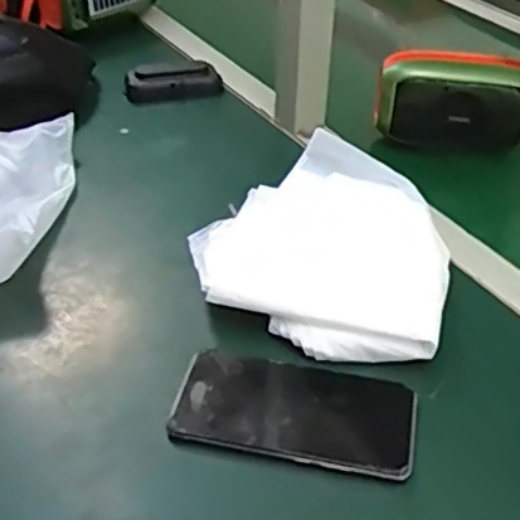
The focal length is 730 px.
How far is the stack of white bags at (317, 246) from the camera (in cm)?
58.6
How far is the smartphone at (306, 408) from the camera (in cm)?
47.9
